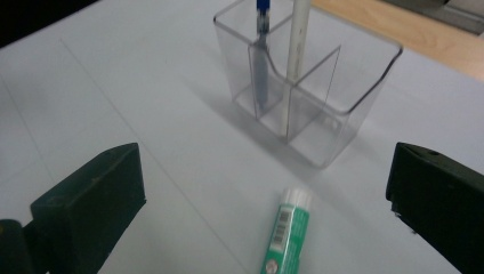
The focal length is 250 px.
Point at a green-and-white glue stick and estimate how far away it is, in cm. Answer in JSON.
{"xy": [281, 260], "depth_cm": 17.0}
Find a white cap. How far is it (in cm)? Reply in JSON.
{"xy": [296, 195], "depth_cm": 19.7}
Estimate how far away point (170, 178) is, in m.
0.240
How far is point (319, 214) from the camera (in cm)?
20.7
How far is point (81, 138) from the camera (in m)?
0.279
